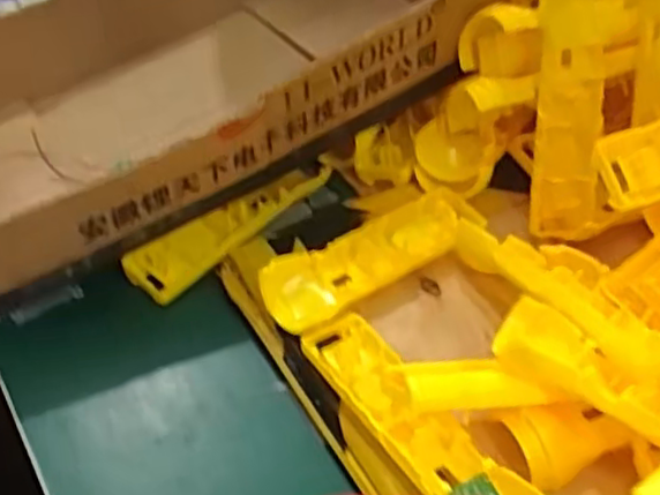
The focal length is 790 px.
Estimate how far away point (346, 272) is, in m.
0.493
